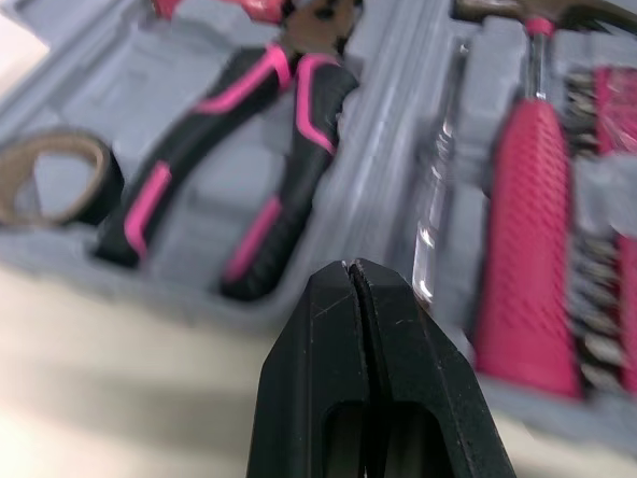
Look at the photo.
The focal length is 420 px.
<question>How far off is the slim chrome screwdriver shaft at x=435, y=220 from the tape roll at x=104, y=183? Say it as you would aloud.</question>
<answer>Ten centimetres.</answer>
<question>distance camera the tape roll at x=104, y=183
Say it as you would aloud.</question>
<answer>Thirteen centimetres.</answer>
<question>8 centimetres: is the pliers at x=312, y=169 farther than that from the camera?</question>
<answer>Yep.</answer>
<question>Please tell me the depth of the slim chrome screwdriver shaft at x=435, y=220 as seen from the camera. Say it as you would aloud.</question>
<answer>Twelve centimetres.</answer>
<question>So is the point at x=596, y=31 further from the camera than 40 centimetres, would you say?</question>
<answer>Nope.</answer>
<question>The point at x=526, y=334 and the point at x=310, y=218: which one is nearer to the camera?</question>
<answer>The point at x=526, y=334.</answer>
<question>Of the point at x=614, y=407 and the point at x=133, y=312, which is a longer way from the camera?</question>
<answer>The point at x=133, y=312.</answer>
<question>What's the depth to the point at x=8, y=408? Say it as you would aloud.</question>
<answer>Ten centimetres.</answer>
